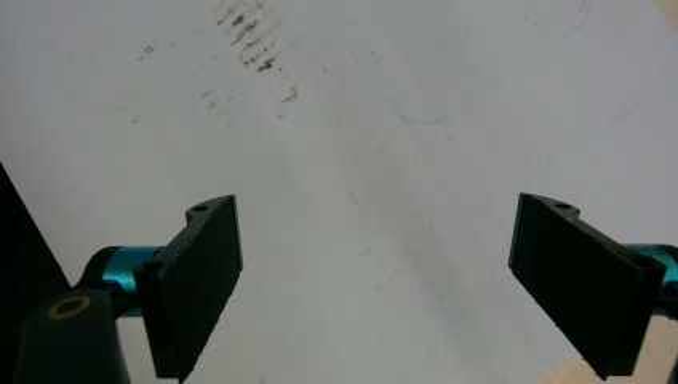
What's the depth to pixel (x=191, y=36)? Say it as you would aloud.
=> twenty-nine centimetres
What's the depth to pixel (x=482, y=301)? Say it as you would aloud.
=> twenty-six centimetres
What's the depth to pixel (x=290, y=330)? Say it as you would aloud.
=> twenty-seven centimetres
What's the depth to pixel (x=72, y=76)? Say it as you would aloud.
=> thirty centimetres
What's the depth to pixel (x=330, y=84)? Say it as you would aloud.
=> twenty-eight centimetres
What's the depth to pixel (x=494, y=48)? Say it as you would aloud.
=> twenty-seven centimetres
